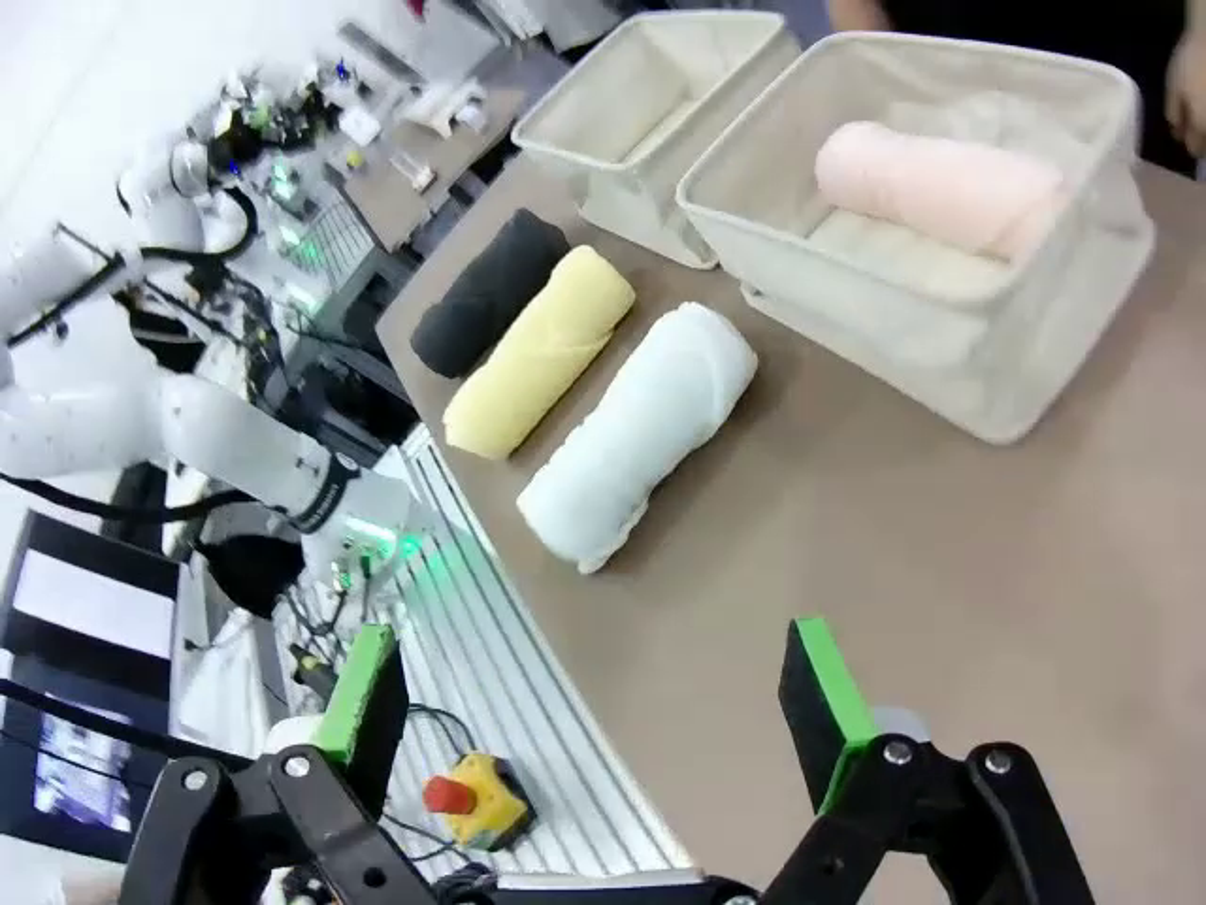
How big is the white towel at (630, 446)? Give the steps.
Real size: about 20.6 cm
Edge pixels: (549, 550), (728, 323)
Apparent size = sqrt((728 - 549)^2 + (550 - 323)^2) = 289 px
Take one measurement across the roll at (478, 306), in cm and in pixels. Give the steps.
Real size: about 20.7 cm
Edge pixels: (428, 364), (550, 226)
Apparent size = sqrt((550 - 428)^2 + (364 - 226)^2) = 184 px
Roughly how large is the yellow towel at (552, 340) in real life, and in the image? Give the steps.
Real size: about 21.3 cm
Edge pixels: (466, 450), (611, 266)
Apparent size = sqrt((611 - 466)^2 + (450 - 266)^2) = 234 px
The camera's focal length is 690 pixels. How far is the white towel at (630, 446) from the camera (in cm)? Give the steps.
Depth = focal length * real size / apparent size = 690 * 20.6 / 289 = 49.2 cm
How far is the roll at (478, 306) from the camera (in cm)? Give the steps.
Depth = focal length * real size / apparent size = 690 * 20.7 / 184 = 77.6 cm
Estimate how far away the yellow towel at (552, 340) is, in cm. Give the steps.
Depth = focal length * real size / apparent size = 690 * 21.3 / 234 = 62.8 cm
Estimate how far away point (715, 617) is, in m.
0.448
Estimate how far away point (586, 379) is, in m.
0.640
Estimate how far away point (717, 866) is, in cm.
36.4
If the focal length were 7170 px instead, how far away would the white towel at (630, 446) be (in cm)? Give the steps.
Depth = focal length * real size / apparent size = 7170 * 20.6 / 289 = 511.1 cm
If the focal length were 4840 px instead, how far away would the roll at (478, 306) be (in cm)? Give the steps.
Depth = focal length * real size / apparent size = 4840 * 20.7 / 184 = 544.5 cm
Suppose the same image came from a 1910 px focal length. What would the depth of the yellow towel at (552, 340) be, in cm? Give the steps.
Depth = focal length * real size / apparent size = 1910 * 21.3 / 234 = 173.9 cm
